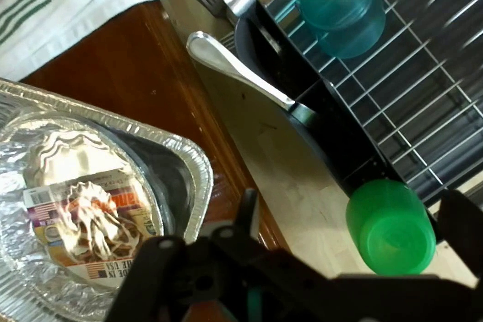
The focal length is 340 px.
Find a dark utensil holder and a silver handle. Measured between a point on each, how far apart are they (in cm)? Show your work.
Dark utensil holder: pixel (327, 131), depth ≈ 40.8 cm
Silver handle: pixel (237, 68), depth ≈ 30.8 cm
Difference across the image ≈ 10.6 cm
Depth difference = 40.8 − 30.8 = 10.0 cm
Total distance = √(difference across the image² + depth difference²) = √(10.6² + 10.0²) = 14.6 cm
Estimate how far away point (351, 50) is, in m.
0.40
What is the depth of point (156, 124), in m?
0.38
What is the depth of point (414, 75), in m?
0.42
